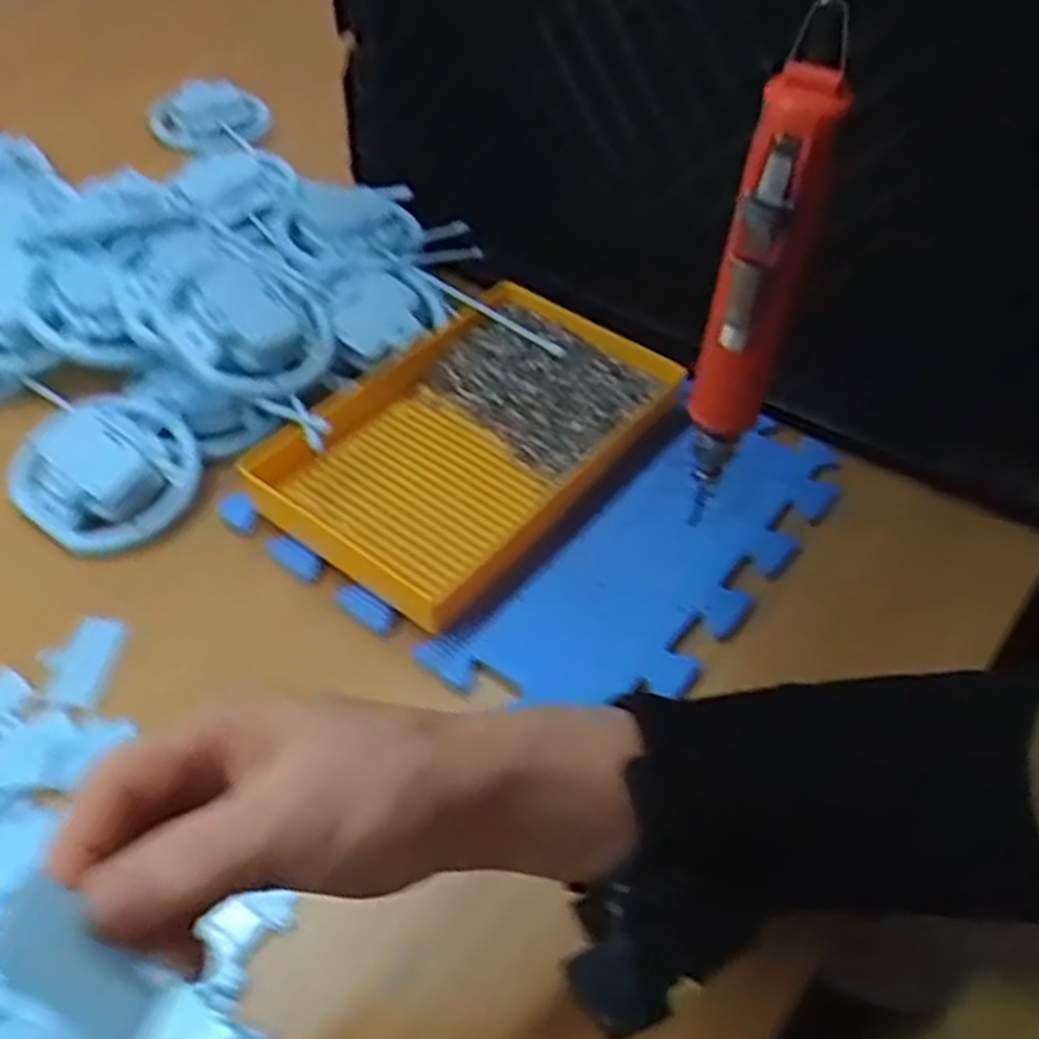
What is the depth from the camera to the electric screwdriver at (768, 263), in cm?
41.6
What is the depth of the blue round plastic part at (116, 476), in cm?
56.2
